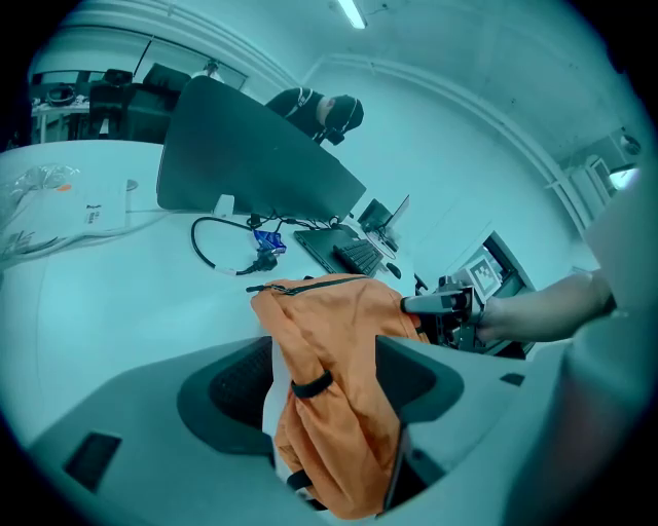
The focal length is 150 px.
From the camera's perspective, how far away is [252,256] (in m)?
0.29

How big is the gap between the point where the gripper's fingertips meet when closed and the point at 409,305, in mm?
174

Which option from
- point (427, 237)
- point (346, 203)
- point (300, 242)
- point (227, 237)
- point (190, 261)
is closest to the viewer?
point (190, 261)

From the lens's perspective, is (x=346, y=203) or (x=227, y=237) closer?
(x=227, y=237)

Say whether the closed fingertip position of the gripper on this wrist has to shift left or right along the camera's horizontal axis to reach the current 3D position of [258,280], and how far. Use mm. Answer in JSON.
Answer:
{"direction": "left", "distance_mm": 132}

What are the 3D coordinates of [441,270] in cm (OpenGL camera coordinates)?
(144.2, -9.5, -173.4)

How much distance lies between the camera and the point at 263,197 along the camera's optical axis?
1.225ft

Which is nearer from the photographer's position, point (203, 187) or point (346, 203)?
point (203, 187)

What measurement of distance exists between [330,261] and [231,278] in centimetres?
26.0

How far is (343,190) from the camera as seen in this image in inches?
24.66

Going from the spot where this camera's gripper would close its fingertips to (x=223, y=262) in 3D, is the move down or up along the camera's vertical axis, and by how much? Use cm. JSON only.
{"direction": "up", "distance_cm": 5.5}

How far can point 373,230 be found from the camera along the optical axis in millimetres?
1410

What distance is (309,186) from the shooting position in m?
0.47

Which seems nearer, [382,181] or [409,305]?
[409,305]

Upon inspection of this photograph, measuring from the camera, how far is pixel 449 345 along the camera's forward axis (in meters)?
0.21

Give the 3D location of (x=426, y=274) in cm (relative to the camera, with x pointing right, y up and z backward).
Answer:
(126.7, -15.1, -182.9)

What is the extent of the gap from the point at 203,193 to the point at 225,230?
90 millimetres

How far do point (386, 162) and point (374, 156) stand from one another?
7.20 inches

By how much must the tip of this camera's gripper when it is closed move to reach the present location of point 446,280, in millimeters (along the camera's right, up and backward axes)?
(221, 19, -149)

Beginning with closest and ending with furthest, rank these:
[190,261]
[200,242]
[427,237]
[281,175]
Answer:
1. [190,261]
2. [200,242]
3. [281,175]
4. [427,237]

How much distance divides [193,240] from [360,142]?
96.24 inches

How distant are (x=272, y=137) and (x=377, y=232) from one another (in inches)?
55.04

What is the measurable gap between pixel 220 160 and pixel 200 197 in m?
0.09

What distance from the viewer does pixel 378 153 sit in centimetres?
179.2

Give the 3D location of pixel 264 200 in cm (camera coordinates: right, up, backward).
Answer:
(-17.2, 16.8, -38.4)

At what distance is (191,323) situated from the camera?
0.477 ft

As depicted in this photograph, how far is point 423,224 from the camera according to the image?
5.732ft
